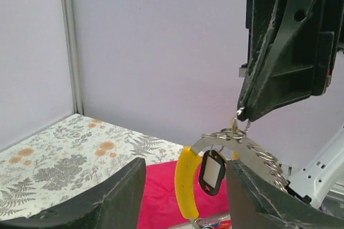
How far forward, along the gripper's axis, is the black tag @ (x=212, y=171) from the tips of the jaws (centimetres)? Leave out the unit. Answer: 2.5
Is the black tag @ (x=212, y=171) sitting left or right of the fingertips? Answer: right
